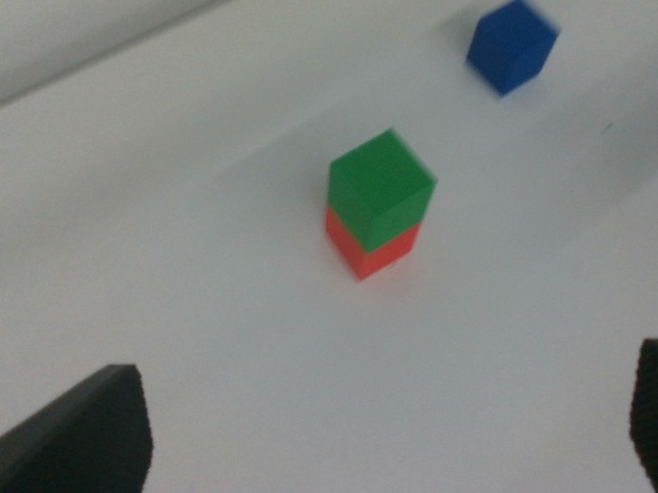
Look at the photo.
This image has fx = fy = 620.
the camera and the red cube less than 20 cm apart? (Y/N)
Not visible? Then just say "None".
N
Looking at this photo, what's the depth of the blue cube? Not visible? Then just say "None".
Close to 51.9 cm.
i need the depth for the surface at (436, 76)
It's about 55.8 cm away.
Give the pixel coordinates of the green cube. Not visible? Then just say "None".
(381, 189)
